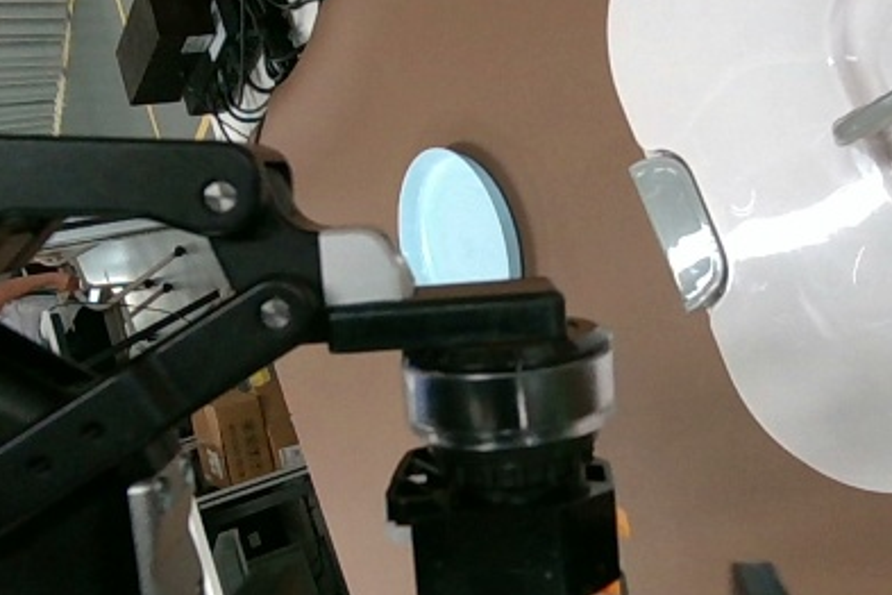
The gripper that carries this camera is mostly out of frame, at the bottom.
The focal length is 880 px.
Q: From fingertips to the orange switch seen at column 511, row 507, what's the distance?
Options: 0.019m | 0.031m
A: 0.019m
